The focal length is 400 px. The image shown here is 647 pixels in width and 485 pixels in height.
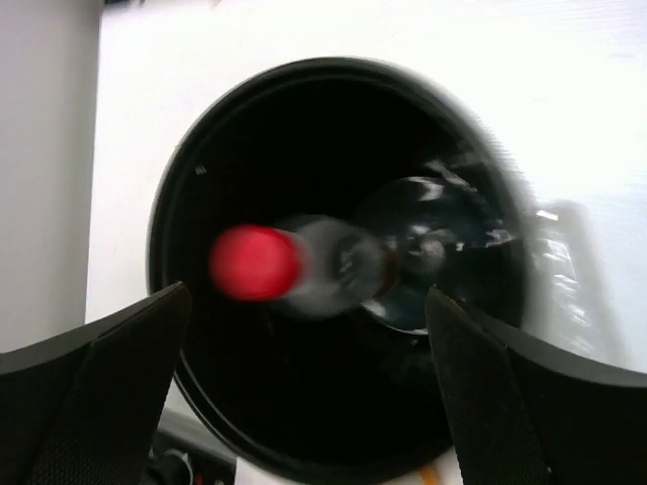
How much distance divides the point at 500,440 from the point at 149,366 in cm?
9.6

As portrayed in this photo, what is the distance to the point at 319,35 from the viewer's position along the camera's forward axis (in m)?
0.513

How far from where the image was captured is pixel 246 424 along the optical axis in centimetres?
25.5

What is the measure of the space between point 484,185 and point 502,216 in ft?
0.054

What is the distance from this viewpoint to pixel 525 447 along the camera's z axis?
7.5cm

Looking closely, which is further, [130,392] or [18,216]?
[18,216]

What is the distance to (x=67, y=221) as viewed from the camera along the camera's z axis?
740mm

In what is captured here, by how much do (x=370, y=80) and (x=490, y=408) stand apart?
17.4 centimetres

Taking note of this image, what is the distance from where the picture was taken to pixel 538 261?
405 millimetres

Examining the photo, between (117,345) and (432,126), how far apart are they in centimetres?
18.3

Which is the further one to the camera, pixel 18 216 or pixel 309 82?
pixel 18 216

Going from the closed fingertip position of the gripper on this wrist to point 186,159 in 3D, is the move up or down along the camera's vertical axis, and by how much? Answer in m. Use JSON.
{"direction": "up", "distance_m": 0.078}

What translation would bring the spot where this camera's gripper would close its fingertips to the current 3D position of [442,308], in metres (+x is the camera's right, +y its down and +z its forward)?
(0.045, 0.003, -0.020)

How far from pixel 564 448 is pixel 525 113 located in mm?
422

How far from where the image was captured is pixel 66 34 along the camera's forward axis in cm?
69.6

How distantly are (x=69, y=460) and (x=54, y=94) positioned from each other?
80.7 centimetres

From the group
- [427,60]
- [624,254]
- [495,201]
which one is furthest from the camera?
[427,60]

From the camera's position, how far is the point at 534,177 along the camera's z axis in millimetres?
406

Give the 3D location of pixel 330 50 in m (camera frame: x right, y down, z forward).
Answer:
(0.008, -0.256, 0.507)

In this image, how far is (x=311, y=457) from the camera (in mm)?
229

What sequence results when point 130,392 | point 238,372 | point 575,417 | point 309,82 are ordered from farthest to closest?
1. point 238,372
2. point 309,82
3. point 130,392
4. point 575,417

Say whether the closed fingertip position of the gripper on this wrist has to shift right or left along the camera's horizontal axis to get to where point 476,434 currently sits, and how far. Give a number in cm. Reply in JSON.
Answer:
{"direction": "right", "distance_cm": 4.5}

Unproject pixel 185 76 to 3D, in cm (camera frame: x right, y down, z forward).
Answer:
(-21.9, -27.3, 62.1)

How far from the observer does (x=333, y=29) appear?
19.87 inches

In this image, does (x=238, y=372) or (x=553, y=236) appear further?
(x=553, y=236)

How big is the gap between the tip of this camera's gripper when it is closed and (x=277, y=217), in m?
0.218

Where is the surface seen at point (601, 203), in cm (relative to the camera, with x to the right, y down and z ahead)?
(26.9, -4.4, 38.0)
